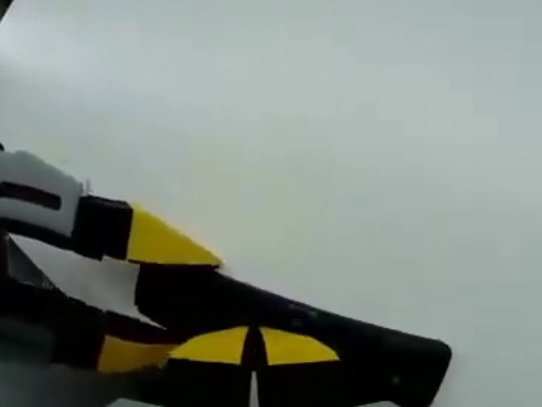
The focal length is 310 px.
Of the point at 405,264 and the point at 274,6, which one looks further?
the point at 274,6

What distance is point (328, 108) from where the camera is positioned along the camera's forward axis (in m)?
0.149

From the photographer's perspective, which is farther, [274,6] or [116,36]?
[116,36]

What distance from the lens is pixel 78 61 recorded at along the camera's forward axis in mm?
230

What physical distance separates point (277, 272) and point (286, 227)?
2.1 centimetres

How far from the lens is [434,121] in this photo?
13.1cm

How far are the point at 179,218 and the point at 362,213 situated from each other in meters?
0.095

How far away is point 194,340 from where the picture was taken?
0.094 m

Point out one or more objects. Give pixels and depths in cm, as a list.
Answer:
- white table (378, 97): 14.1 cm

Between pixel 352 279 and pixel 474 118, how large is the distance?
0.096 m

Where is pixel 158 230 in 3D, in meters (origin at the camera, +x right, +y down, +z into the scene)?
(-0.047, 0.012, 0.125)

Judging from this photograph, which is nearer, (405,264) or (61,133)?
(405,264)

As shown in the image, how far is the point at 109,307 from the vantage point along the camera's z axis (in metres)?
0.172

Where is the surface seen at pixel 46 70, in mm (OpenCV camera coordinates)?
(-240, -140, 252)

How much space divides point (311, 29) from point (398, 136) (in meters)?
0.080

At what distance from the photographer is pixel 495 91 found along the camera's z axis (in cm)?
12.1

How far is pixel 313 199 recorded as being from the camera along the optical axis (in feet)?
0.475

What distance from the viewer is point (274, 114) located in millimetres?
157
